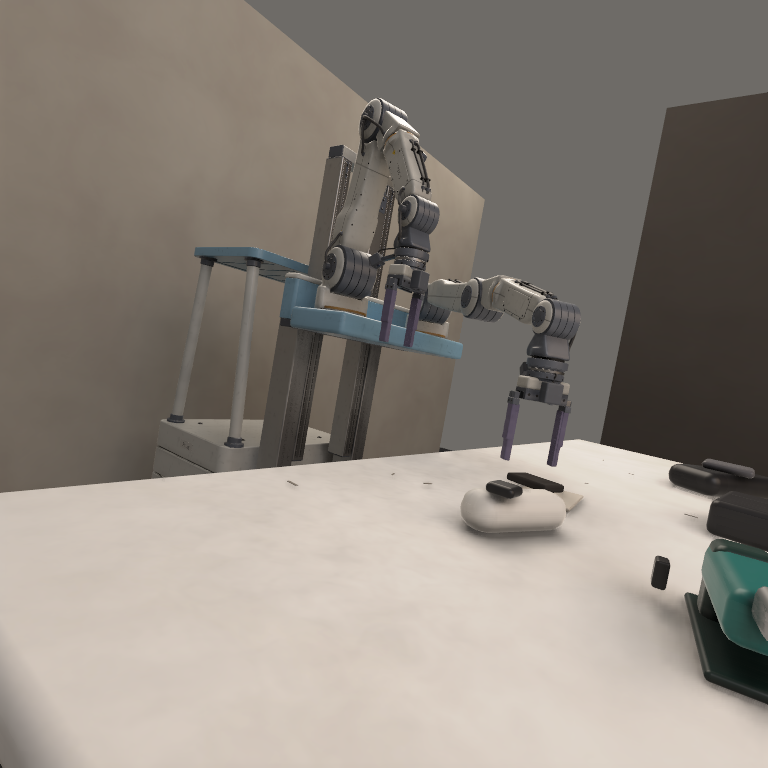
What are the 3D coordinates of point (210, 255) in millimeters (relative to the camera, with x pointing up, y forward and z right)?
(365, 1385, -492)

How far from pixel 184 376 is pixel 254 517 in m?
1.10

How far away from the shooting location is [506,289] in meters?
0.98

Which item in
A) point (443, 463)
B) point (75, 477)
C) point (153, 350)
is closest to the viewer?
point (443, 463)

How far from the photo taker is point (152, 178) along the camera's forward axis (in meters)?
1.75

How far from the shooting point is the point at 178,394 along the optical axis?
4.822ft

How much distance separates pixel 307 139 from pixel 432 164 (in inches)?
41.12

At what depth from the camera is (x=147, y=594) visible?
319mm

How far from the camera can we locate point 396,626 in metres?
0.33

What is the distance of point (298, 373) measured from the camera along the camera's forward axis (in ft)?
4.19

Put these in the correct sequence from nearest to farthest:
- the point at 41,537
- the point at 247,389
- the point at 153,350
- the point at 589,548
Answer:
the point at 41,537
the point at 589,548
the point at 153,350
the point at 247,389

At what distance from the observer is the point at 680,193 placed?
8.112 feet

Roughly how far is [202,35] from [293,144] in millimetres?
519

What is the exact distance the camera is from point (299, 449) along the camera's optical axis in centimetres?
133.0

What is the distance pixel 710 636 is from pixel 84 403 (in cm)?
185.7

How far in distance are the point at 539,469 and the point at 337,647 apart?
2.751 feet

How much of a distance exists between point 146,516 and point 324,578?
0.18 meters

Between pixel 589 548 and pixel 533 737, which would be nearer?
pixel 533 737

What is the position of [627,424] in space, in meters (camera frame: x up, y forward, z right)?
(-0.212, 2.552, 1.273)

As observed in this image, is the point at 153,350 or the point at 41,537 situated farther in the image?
the point at 153,350

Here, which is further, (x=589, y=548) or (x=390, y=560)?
(x=589, y=548)

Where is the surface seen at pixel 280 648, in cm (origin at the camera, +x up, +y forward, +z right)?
(-15.5, 28.7, -6.1)

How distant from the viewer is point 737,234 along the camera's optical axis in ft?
7.60
